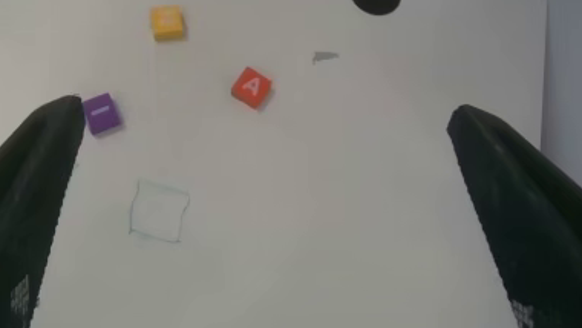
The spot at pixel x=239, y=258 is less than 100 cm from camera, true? Yes.
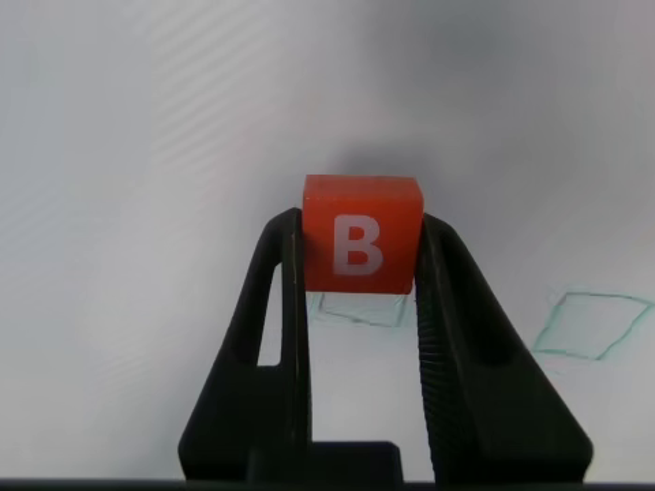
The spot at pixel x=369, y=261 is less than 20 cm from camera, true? Yes.
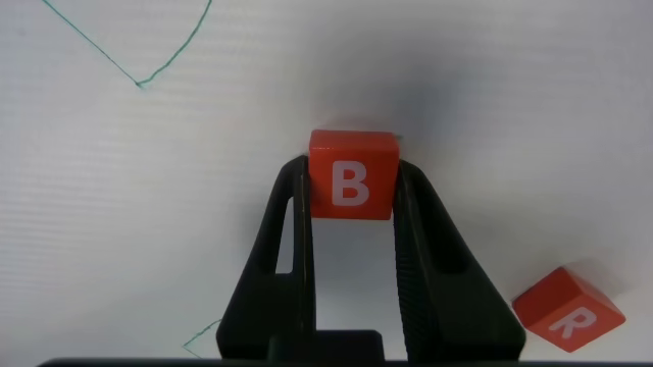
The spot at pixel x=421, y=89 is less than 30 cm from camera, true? Yes.
